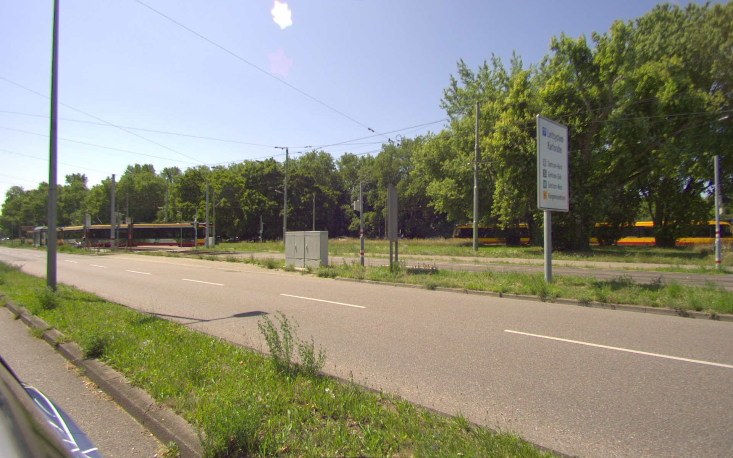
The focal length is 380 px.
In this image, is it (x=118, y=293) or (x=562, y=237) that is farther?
(x=562, y=237)

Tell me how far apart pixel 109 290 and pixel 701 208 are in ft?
134

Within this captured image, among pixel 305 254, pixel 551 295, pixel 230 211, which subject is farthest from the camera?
pixel 230 211

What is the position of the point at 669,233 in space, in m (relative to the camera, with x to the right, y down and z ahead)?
(27.33, 0.52, 33.73)

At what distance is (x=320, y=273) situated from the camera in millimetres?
14506

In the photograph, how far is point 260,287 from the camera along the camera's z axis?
11.8 meters

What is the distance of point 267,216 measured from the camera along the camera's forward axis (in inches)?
2758

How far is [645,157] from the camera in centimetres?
2400

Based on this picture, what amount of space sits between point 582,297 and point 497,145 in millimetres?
17494

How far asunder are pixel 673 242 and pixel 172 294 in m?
39.0

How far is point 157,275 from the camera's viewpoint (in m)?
16.3

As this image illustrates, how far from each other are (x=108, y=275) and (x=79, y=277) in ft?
3.18

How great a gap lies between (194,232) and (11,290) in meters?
44.7

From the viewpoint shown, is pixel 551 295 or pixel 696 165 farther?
pixel 696 165

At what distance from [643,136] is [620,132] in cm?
122

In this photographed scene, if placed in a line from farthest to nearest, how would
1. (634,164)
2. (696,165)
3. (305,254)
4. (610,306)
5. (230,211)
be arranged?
1. (230,211)
2. (696,165)
3. (634,164)
4. (305,254)
5. (610,306)

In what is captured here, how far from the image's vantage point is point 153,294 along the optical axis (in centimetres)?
994

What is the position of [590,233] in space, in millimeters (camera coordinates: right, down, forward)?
(14897, 357, 24762)

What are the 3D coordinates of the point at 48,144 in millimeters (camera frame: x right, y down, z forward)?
(-7157, -1854, 8721)

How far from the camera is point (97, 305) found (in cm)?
741

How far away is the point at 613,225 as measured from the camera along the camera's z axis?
40207 millimetres

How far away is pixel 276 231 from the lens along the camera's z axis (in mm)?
70568
